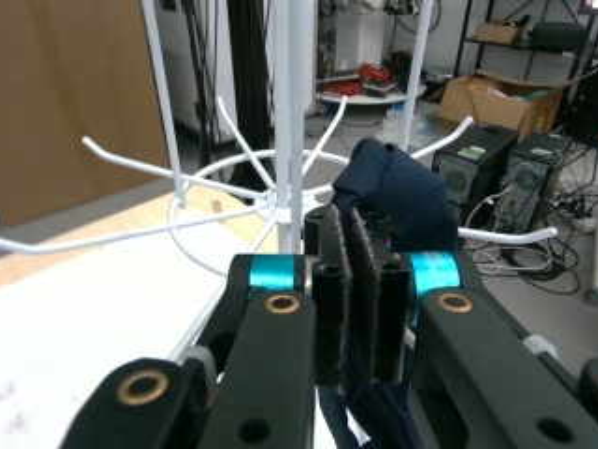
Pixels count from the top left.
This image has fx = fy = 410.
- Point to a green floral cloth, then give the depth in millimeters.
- There isn't a green floral cloth in this view.
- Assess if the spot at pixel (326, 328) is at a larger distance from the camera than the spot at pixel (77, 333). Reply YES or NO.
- NO.
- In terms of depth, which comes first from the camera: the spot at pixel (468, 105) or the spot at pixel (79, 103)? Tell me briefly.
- The spot at pixel (79, 103) is closer to the camera.
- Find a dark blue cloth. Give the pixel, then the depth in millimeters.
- (395, 201), 119 mm
